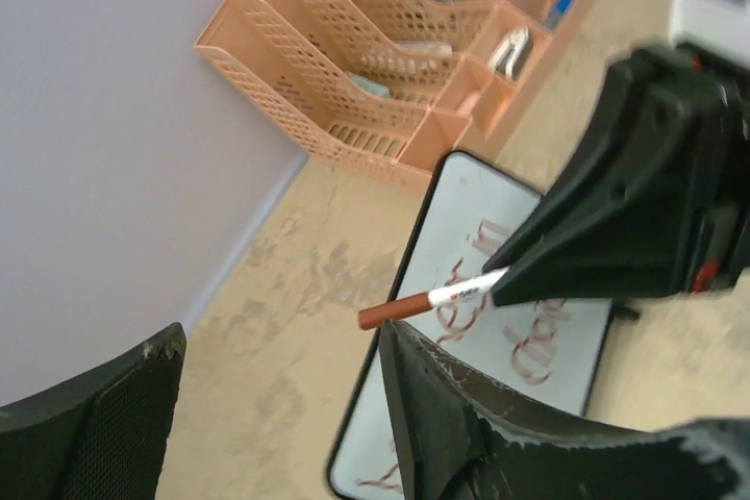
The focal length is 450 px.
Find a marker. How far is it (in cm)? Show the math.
Position in the image: (453, 294)
Opposite edges: (358, 321), (500, 279)
Span in pixels = sqrt((500 - 358)**2 + (321 - 279)**2) = 148 px
True span ~ 7.9 cm
Distance from the camera = focal length * true span / span in pixels = 450 * 7.9 / 148 = 24.0 cm
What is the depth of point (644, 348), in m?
0.404
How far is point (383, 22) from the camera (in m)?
0.732
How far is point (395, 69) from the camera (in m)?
0.688
